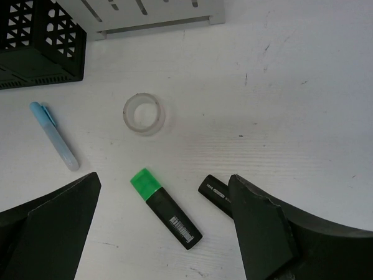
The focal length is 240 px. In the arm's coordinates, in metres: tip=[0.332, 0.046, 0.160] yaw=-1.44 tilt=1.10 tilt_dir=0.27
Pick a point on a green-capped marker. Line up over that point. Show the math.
Green-capped marker: at (165, 219)
Where the gripper would land: (199, 190)
Gap right in the image ≈ -0.040 m
Gap up in the image ≈ -0.033 m
Image right, in the arm's axes = (cos(yaw), sin(yaw)) = (cos(-1.44), sin(-1.44)) = (0.130, -0.991)
Image up, in the arm's axes = (-sin(yaw), cos(yaw)) = (0.991, 0.130)
Move = gap right × image right + gap up × image up = -0.040 × (0.130, -0.991) + (-0.033) × (0.991, 0.130) = (-0.038, 0.035) m
Goal = tip + move = (0.332, 0.046) + (-0.038, 0.035) = (0.294, 0.081) m
Distance to move = √((-0.038)² + 0.035²) = 0.052 m
Lined up to begin with (within 0.02 m)? 0.052 ≥ 0.02, so no
